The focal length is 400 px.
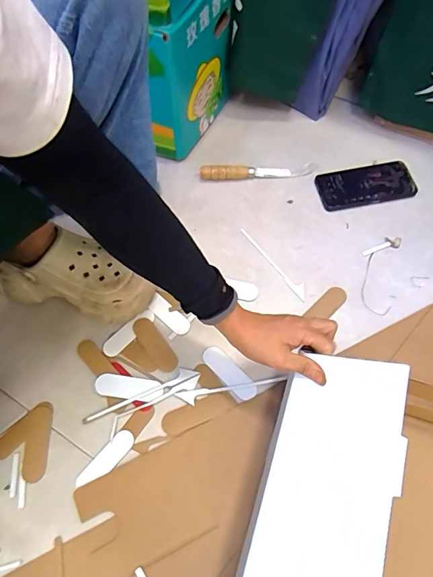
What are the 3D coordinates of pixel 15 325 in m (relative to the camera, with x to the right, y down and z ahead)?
(-0.310, 0.058, 0.612)

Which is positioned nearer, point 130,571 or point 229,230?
point 130,571

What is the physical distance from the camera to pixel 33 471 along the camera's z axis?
51.3 centimetres

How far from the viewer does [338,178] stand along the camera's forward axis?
0.696 m

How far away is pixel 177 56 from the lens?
1.920 ft

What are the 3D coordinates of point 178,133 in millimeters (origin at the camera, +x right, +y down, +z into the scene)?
(-66, -270, 689)

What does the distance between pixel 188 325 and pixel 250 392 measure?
0.135 metres

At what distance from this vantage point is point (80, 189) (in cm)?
33.7

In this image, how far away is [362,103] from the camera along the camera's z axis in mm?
753

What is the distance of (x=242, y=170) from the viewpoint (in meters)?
0.705

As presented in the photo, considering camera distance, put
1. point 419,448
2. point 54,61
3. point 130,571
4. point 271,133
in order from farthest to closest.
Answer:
point 271,133
point 419,448
point 130,571
point 54,61

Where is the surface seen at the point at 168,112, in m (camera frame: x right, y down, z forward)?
(-0.078, -0.287, 0.646)

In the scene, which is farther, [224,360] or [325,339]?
[224,360]

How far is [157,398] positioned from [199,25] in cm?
54.6

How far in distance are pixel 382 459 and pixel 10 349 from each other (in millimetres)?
520

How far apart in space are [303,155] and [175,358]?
44.0 cm

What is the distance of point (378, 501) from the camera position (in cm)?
33.7

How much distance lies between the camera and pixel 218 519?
1.577 ft

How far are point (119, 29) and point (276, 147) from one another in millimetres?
468

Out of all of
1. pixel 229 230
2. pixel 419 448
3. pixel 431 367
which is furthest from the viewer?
pixel 229 230

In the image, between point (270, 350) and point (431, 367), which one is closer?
point (270, 350)

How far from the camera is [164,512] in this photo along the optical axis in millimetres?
488

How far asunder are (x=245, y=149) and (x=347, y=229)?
244mm
